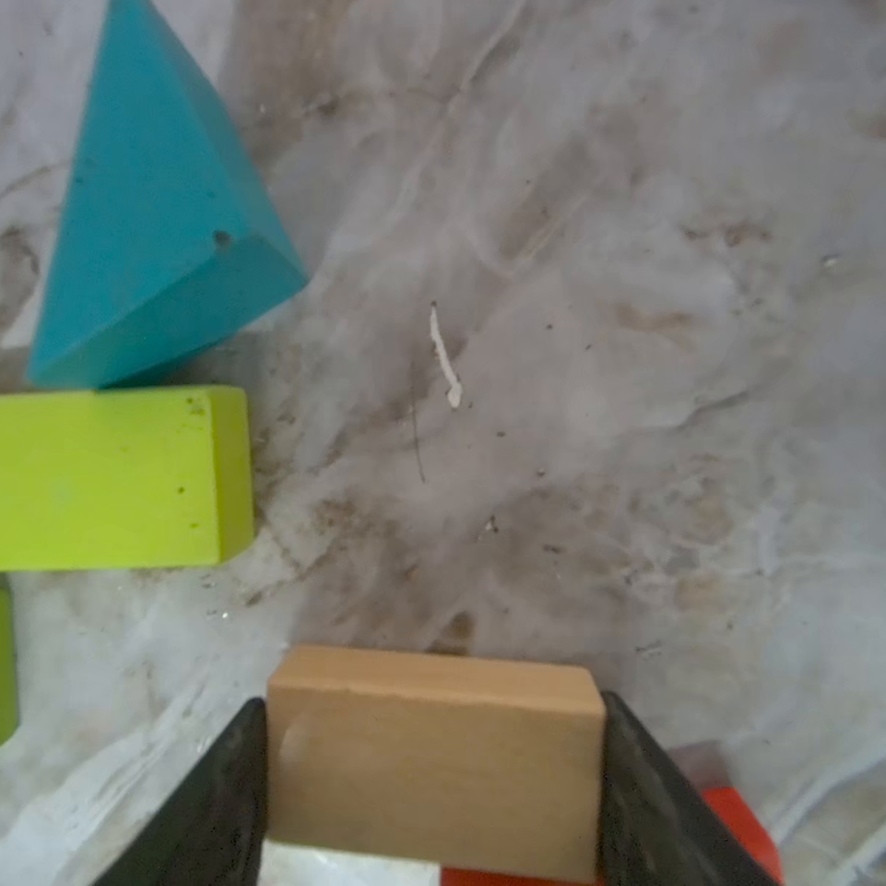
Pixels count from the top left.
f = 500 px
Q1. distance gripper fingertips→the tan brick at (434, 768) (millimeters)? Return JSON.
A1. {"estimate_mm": 10}

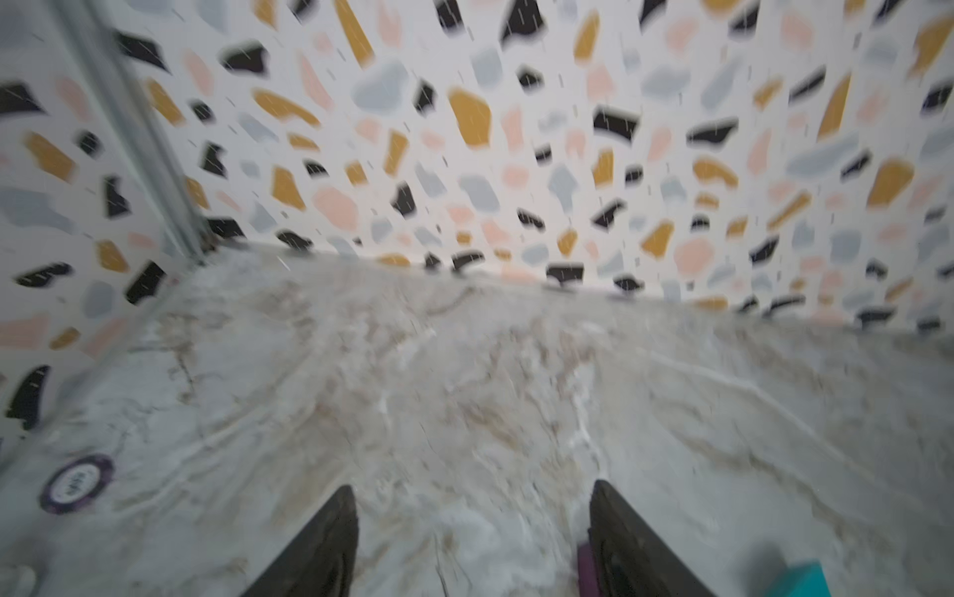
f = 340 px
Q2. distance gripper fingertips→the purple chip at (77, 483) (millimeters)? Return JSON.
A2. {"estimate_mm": 356}

